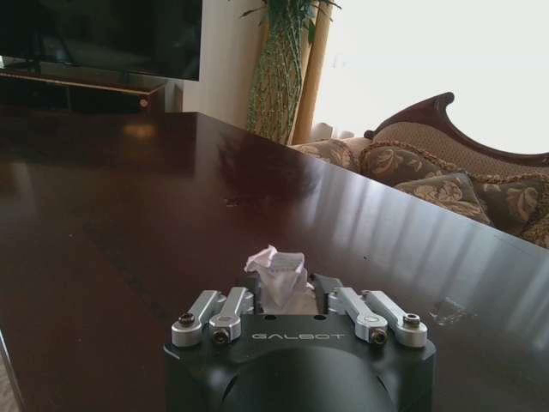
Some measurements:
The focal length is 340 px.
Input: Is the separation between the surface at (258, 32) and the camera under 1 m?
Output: no
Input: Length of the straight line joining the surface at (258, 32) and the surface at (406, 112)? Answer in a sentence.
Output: Between the surface at (258, 32) and the surface at (406, 112), the distance is 1.57 m.
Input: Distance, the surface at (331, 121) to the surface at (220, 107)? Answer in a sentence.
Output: The surface at (220, 107) lies at a distance from the surface at (331, 121) of about 0.89 m.
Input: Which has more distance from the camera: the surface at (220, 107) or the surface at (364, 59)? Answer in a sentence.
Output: Of the surface at (364, 59) and the surface at (220, 107), the one with the larger depth is the surface at (220, 107).
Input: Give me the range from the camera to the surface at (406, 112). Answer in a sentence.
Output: The camera sees the surface at (406, 112) at a depth of 1.60 m.
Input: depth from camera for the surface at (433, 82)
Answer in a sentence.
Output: The depth at the surface at (433, 82) is 1.99 m.
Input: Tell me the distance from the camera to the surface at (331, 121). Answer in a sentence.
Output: The surface at (331, 121) sits 2.58 m from the camera.
